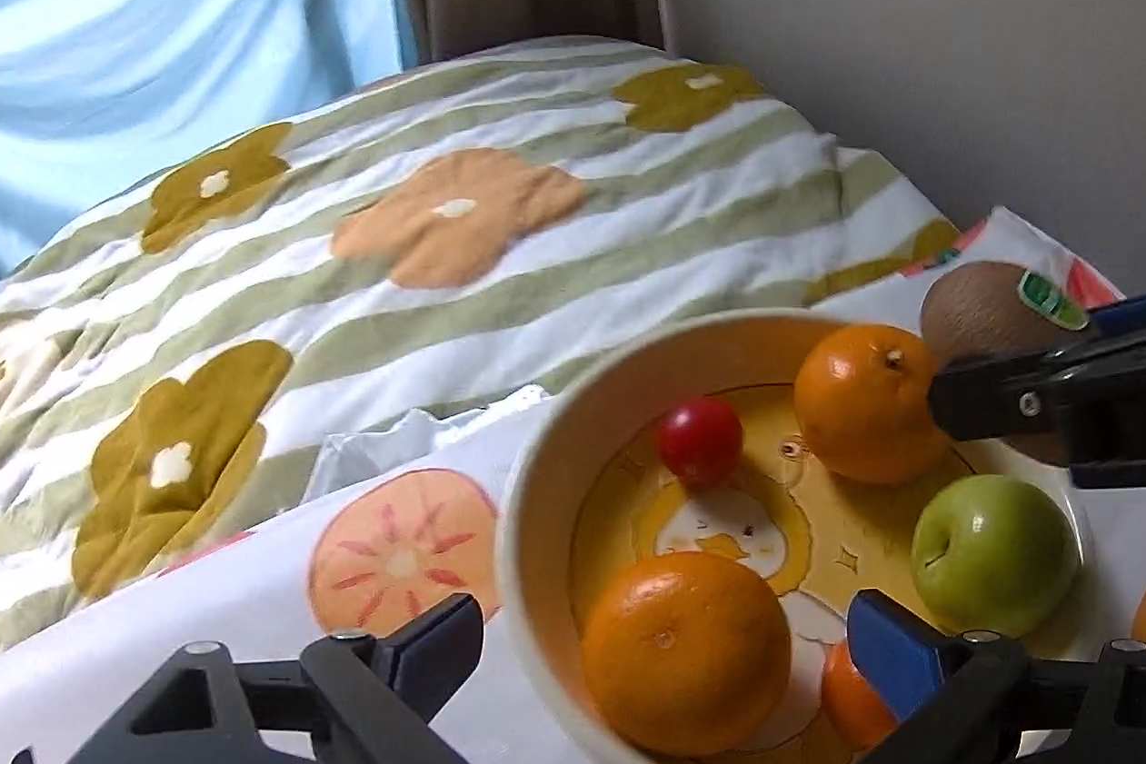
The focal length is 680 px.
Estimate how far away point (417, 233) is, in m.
0.683
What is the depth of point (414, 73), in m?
0.968
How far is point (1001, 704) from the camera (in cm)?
8.1
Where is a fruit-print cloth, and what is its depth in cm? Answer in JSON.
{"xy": [223, 620], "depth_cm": 22.2}
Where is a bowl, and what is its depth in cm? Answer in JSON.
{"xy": [532, 510], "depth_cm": 22.1}
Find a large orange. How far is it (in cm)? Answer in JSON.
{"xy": [686, 651], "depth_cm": 16.7}
